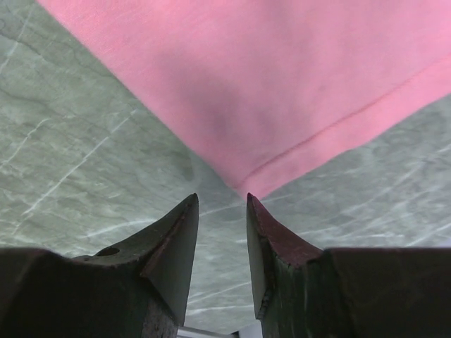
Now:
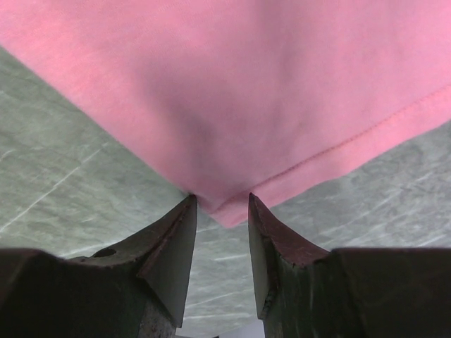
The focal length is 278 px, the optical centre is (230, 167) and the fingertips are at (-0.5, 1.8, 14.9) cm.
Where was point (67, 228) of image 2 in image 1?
[94, 205]
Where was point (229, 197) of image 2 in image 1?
[252, 169]
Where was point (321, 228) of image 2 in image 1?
[342, 206]
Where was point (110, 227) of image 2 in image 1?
[135, 203]
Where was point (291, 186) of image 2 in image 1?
[312, 157]
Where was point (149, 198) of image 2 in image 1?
[173, 171]
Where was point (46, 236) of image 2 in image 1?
[74, 214]
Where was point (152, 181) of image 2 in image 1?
[178, 152]
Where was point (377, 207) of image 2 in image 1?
[398, 182]
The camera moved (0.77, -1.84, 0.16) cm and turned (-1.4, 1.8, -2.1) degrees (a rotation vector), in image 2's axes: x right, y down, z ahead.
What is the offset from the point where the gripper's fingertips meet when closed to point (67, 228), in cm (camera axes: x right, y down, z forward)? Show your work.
In image 1: (94, 205)
Lens distortion: small
Without the rotation = (94, 205) rotated by (1.4, -1.8, 2.1) degrees = (82, 193)
Parallax in y = 193 - 228 = -35 px
Pixels from centre = 193 - 167 = 26 px
Depth = (focal length · move down - pixels from centre · move ahead) / parallax = (278 · (-1.84) - 26 · 0.16) / (-35) = (-511.52 - 4.16) / (-35) = -515.68 / (-35) = 14.7 cm
Right of the camera ≈ -8.8 cm
Down from the camera ≈ 3.3 cm
Offset = (right, down, depth) - fingertips = (-8.8, 3.3, 14.7) - (-0.5, 1.8, 14.9) = (-8.3, 1.5, -0.2) cm
If I closed now, would that point be between the fingertips? no
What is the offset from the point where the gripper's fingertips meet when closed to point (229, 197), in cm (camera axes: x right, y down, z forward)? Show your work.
In image 1: (252, 169)
Lens distortion: small
Without the rotation = (252, 169) rotated by (1.4, -1.8, 2.1) degrees = (243, 163)
Parallax in y = 163 - 197 = -34 px
Pixels from centre = 163 - 167 = -4 px
Depth = (focal length · move down - pixels from centre · move ahead) / parallax = (278 · (-1.84) - (-4) · 0.16) / (-34) = (-511.52 - (-0.64)) / (-34) = -510.88 / (-34) = 15.0 cm
Right of the camera = (x - centre x) · depth / focal length = (229 - 230) · 15.0 / 278 = -0.1 cm
Down from the camera = (y - centre y) · depth / focal length = (197 - 167) · 15.0 / 278 = 1.6 cm
Offset = (right, down, depth) - fingertips = (-0.1, 1.6, 15.0) - (-0.5, 1.8, 14.9) = (0.4, -0.2, 0.1) cm
If I closed now, would that point be between the fingertips? yes
